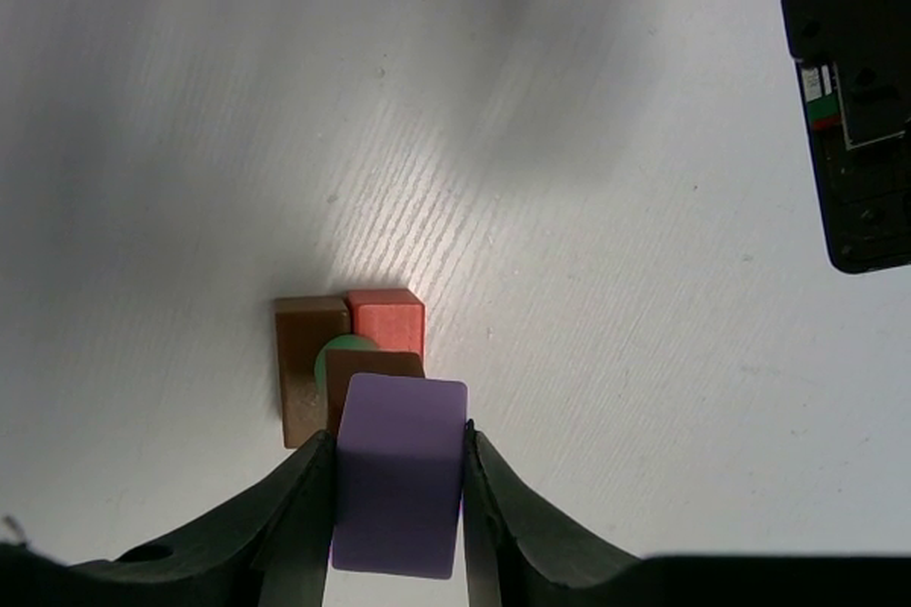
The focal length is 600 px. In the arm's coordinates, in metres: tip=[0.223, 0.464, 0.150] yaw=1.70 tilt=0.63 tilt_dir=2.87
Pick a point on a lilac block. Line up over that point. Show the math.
Lilac block: pixel (400, 493)
Going straight down, the gripper lands at: (400, 439)
Gap right in the picture ~ -0.004 m
Gap up in the picture ~ -0.007 m
Picture right, in the arm's axes = (cos(yaw), sin(yaw)) = (cos(1.70), sin(1.70)) = (-0.129, 0.992)
Picture up, in the arm's axes = (-sin(yaw), cos(yaw)) = (-0.992, -0.129)
Move = gap right * picture right + gap up * picture up = -0.004 * (-0.129, 0.992) + (-0.007) * (-0.992, -0.129) = (0.007, -0.003) m
New position = tip + move = (0.223, 0.464) + (0.007, -0.003) = (0.230, 0.461) m
Length of the move = sqrt(0.007**2 + (-0.003)**2) = 0.008 m
Lined up already (within 0.02 m)? 0.008 < 0.02, so yes
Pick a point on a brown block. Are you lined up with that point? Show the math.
Brown block: pixel (302, 390)
Going straight down, the gripper lands at: (400, 439)
Gap right in the picture ~ -0.018 m
Gap up in the picture ~ -0.021 m, after correcting for the viewing angle (in raw pixels, the point is above the landing spot)
Picture right, in the arm's axes = (cos(yaw), sin(yaw)) = (cos(1.70), sin(1.70)) = (-0.129, 0.992)
Picture up, in the arm's axes = (-sin(yaw), cos(yaw)) = (-0.992, -0.129)
Move = gap right * picture right + gap up * picture up = -0.018 * (-0.129, 0.992) + (-0.021) * (-0.992, -0.129) = (0.023, -0.015) m
New position = tip + move = (0.223, 0.464) + (0.023, -0.015) = (0.246, 0.449) m
Length of the move = sqrt(0.023**2 + (-0.015)**2) = 0.027 m
Lined up (within 0.02 m)? 0.027 >= 0.02, so no
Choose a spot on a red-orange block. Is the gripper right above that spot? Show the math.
Red-orange block: pixel (389, 323)
Going straight down, the gripper lands at: (400, 439)
Gap right in the picture ~ 0.019 m
Gap up in the picture ~ 0.006 m
Picture right, in the arm's axes = (cos(yaw), sin(yaw)) = (cos(1.70), sin(1.70)) = (-0.129, 0.992)
Picture up, in the arm's axes = (-sin(yaw), cos(yaw)) = (-0.992, -0.129)
Move = gap right * picture right + gap up * picture up = 0.019 * (-0.129, 0.992) + 0.006 * (-0.992, -0.129) = (-0.008, 0.018) m
New position = tip + move = (0.223, 0.464) + (-0.008, 0.018) = (0.215, 0.482) m
Length of the move = sqrt((-0.008)**2 + 0.018**2) = 0.01970 m
Lined up (within 0.02 m)? 0.01970 < 0.02, so yes
